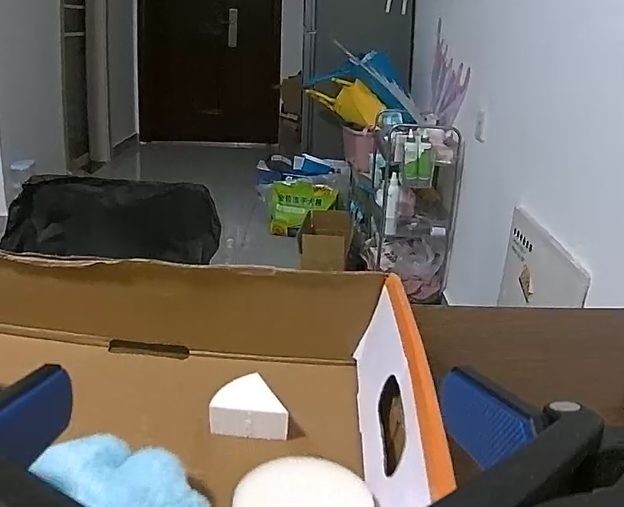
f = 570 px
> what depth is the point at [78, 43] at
It's roughly 3.42 m from the lens.
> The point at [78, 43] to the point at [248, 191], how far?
The distance is about 1.56 m.
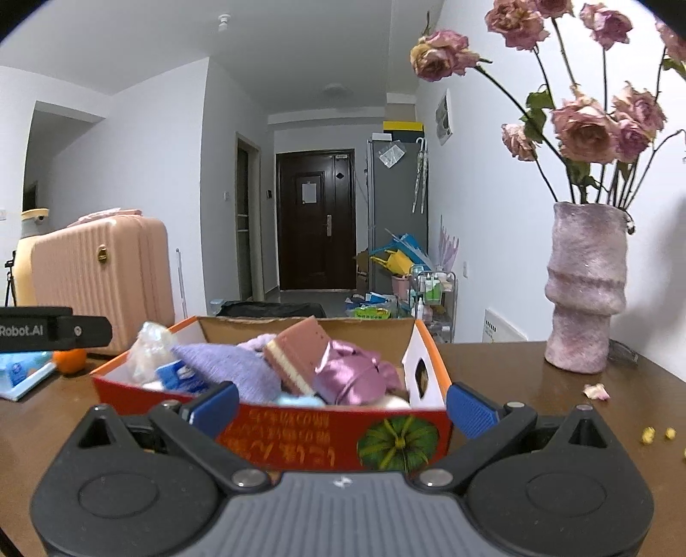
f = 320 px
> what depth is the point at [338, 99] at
It's roughly 3.55 m from the lens.
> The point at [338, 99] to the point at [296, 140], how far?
The distance is about 0.99 m.
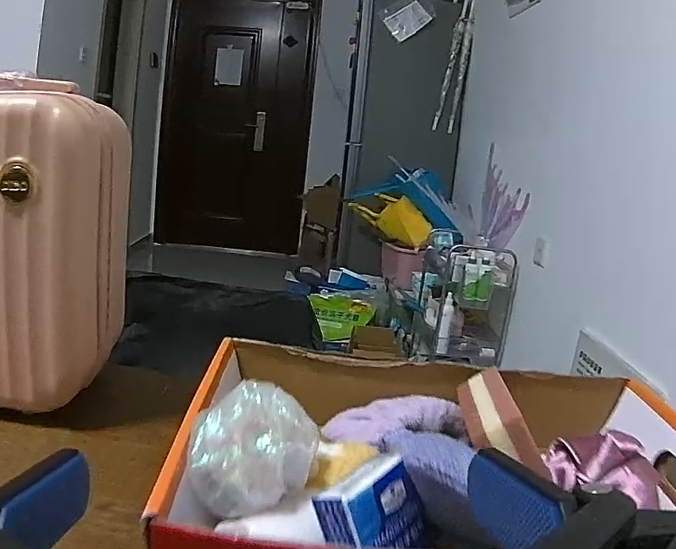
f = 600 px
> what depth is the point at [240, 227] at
It's roughly 4.77 m from the lens.
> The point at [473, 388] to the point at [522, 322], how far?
The distance is about 1.58 m.
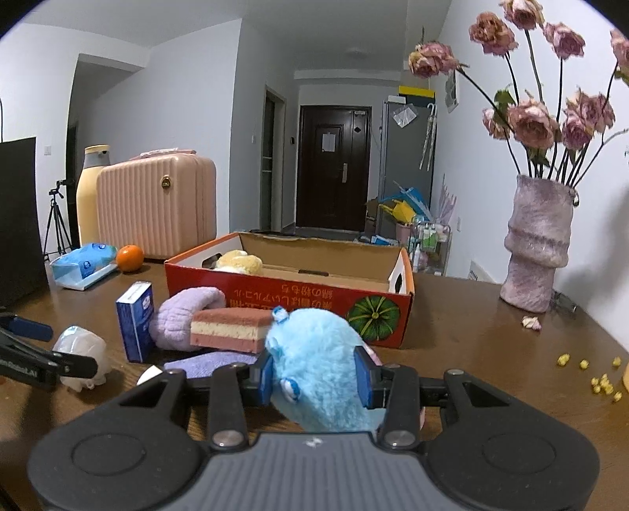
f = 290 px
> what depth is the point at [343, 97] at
It's roughly 4.02 m from the lens.
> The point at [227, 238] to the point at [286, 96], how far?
The distance is about 4.17 m.
